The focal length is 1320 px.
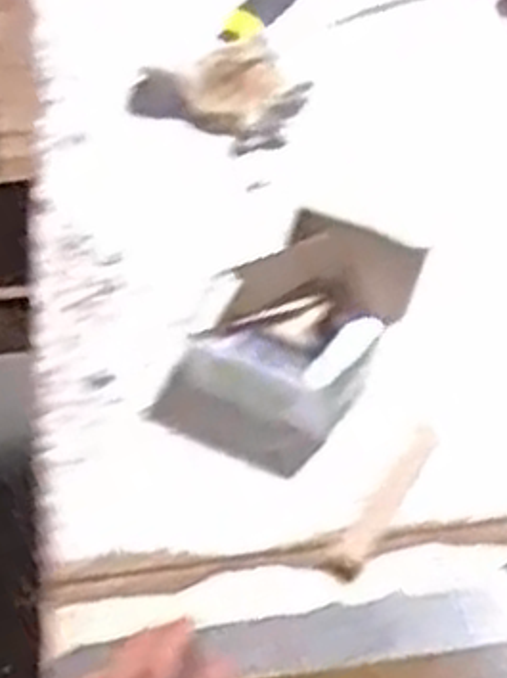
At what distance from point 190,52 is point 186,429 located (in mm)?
368

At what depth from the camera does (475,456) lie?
32.47 inches

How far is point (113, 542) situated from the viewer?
2.633 ft

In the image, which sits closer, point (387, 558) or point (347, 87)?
point (387, 558)

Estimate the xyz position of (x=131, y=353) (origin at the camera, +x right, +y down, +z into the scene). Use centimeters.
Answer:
(-8.1, 0.9, 89.1)

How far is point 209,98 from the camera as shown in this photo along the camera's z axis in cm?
102.5

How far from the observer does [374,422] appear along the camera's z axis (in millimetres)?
835

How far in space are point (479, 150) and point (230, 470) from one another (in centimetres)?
33.4

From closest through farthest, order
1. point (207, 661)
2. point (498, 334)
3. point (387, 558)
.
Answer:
point (207, 661) < point (387, 558) < point (498, 334)

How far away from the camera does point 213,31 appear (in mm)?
1103

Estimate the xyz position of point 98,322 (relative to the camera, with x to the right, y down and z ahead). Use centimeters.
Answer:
(-10.6, -1.2, 91.6)

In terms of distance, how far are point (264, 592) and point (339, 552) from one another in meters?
0.050

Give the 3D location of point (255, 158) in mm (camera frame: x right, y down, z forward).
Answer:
(1, -139, 1015)

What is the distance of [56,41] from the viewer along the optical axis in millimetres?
1106

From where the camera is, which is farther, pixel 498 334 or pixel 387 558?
pixel 498 334

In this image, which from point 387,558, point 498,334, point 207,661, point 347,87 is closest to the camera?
point 207,661

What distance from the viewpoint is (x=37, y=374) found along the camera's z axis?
0.885 m

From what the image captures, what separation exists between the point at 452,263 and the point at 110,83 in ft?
1.098

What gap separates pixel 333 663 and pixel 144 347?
263mm

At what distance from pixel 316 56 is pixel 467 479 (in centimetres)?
40.6

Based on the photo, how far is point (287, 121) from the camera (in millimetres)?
1026

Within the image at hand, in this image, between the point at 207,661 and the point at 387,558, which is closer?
the point at 207,661

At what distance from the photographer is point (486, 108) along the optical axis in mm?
1026
